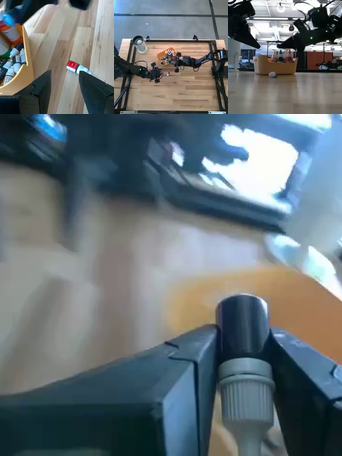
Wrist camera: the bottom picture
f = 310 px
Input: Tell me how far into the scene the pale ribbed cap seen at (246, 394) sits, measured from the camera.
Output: Approx. 0.08 meters.
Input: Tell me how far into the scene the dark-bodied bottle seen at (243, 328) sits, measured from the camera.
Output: Approx. 0.09 meters.
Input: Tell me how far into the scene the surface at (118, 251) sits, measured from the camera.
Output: Approx. 0.35 meters.
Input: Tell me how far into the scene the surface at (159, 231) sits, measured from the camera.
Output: Approx. 0.41 meters.
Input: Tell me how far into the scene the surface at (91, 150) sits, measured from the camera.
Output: Approx. 0.18 meters.
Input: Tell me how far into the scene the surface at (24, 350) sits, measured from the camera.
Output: Approx. 0.22 meters.
